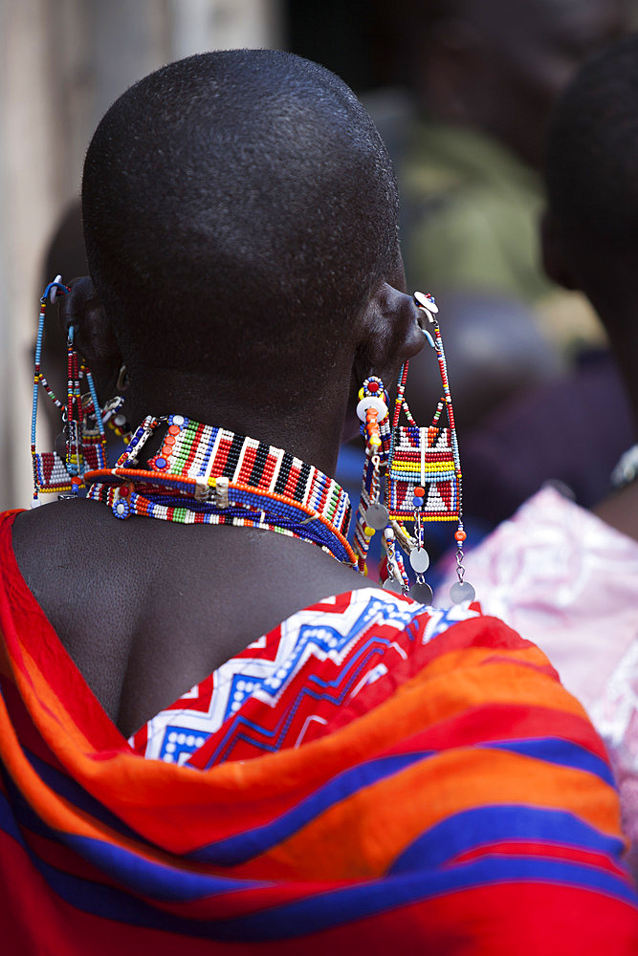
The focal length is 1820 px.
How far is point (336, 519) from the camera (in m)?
0.920
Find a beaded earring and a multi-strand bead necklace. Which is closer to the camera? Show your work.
Beaded earring: at (412, 476), depth ~ 97.5 cm
Multi-strand bead necklace: at (224, 484), depth ~ 88.1 cm
Compare the depths: 88.1 < 97.5
Closer to the camera: multi-strand bead necklace
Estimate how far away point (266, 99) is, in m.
0.862
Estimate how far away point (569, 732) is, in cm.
80.6
